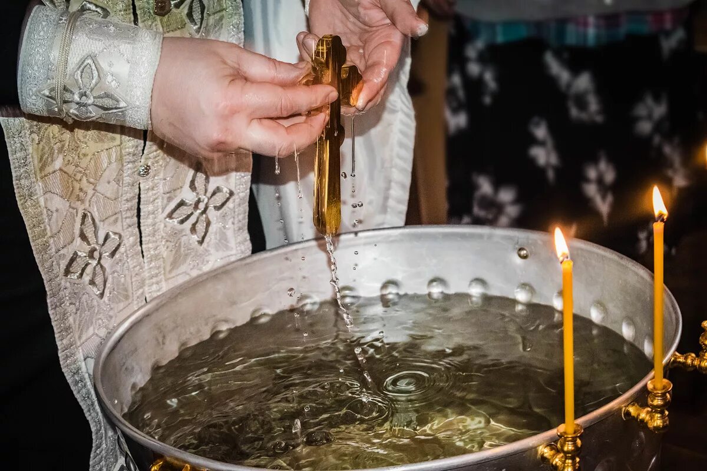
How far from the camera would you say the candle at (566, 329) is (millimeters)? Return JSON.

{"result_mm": 853}

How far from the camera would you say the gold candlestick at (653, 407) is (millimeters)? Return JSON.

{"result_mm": 916}

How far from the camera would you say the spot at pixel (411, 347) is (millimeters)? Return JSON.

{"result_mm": 1189}

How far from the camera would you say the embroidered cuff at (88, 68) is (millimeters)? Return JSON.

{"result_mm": 1110}

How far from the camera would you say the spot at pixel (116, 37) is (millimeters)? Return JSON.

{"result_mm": 1110}

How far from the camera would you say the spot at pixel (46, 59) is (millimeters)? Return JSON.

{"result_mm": 1101}

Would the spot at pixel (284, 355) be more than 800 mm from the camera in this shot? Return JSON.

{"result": true}

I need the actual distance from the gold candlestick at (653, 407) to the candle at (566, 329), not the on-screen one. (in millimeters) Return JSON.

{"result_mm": 124}

